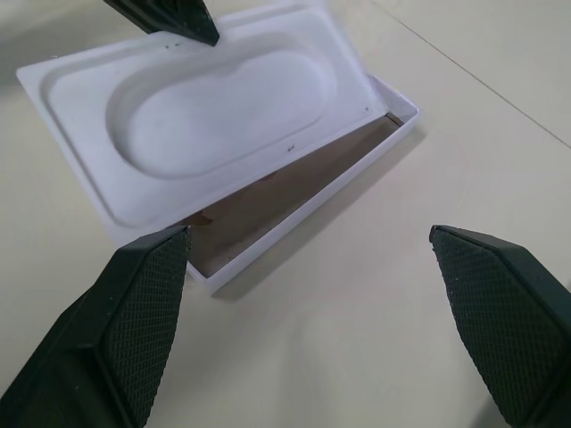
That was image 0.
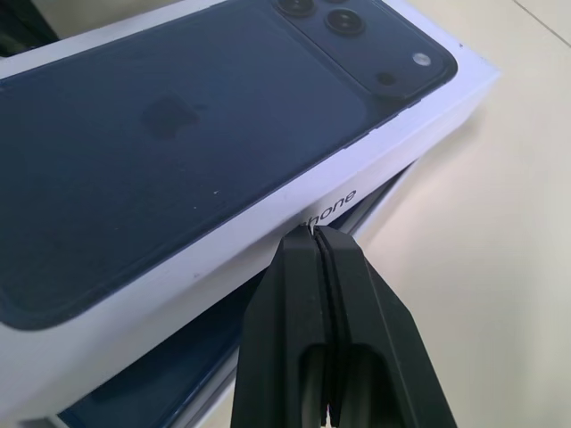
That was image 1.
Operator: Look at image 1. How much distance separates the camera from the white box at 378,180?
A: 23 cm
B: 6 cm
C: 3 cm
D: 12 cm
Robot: D: 12 cm
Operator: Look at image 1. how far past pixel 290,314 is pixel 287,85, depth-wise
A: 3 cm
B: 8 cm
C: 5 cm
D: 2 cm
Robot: C: 5 cm
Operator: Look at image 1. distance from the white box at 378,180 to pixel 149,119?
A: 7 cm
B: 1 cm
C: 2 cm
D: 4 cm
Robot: A: 7 cm
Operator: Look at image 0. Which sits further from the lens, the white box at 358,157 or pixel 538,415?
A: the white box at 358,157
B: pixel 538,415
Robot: A: the white box at 358,157
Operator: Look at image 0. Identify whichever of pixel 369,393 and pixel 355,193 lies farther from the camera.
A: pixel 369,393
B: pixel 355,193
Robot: B: pixel 355,193
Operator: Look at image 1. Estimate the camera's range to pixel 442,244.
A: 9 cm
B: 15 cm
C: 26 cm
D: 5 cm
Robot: B: 15 cm
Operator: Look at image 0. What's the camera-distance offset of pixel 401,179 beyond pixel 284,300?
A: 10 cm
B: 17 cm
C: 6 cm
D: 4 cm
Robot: D: 4 cm
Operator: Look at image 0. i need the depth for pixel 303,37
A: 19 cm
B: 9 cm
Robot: A: 19 cm
